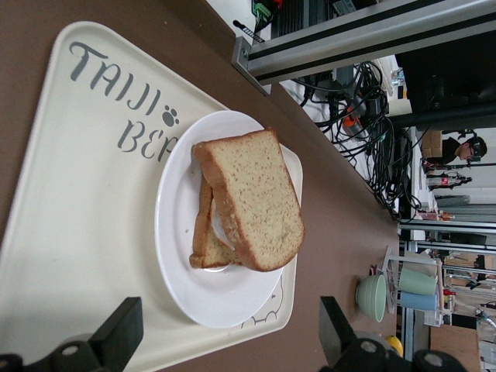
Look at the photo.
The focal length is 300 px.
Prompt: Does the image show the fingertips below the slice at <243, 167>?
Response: Yes.

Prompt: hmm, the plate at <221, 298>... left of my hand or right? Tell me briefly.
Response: Pretty sure it's left.

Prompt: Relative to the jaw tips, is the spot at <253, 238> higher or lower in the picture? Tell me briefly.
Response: The spot at <253, 238> is higher in the picture.

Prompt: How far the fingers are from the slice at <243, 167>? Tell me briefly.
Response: It's 148 mm.

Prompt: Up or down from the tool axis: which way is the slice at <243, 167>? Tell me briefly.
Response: Move the gripper up.

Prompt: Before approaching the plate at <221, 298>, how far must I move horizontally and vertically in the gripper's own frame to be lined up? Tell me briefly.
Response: The gripper should go 23 mm left and 74 mm down.

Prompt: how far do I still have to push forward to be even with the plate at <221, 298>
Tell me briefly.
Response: 163 mm in the pointing direction.

